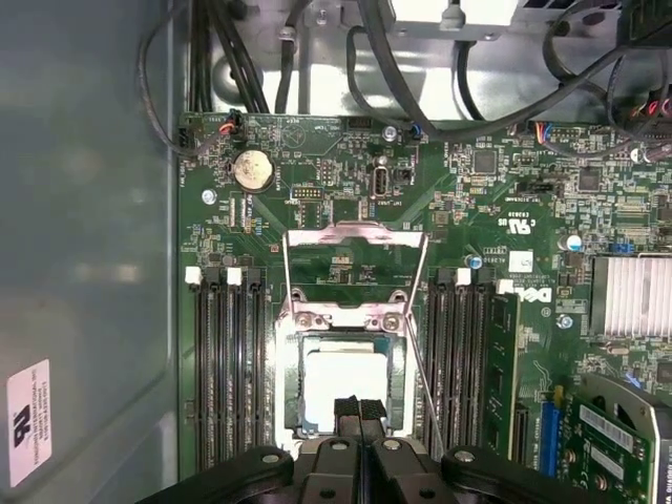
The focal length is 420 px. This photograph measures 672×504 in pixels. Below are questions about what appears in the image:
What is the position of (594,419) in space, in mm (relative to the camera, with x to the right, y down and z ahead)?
(122, 76, 193)

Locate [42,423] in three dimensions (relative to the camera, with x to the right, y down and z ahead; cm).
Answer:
(-8.6, 4.9, 12.0)

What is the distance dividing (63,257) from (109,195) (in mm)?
36

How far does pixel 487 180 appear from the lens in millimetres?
224

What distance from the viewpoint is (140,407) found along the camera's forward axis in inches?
7.30

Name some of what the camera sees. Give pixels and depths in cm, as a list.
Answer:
- coin cell battery [250, 169]: 21.4 cm
- load plate [356, 228]: 22.1 cm
- finned heatsink [630, 295]: 21.8 cm
- cpu [338, 381]: 22.0 cm

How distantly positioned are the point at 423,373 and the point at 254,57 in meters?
0.199

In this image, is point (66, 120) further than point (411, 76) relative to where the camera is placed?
No

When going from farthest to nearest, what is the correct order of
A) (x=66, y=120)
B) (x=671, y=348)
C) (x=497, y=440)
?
(x=671, y=348) > (x=497, y=440) > (x=66, y=120)

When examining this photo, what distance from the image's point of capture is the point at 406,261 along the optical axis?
0.738 feet

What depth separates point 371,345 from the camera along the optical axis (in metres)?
0.221

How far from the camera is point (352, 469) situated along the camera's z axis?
99 millimetres

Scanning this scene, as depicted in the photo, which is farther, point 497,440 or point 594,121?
point 594,121

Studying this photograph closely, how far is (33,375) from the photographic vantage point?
11.5 centimetres

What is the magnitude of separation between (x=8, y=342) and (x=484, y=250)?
0.676 feet

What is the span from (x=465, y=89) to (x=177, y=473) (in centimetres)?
26.4

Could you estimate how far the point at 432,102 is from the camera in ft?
0.765

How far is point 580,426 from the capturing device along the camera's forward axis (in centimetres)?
20.3
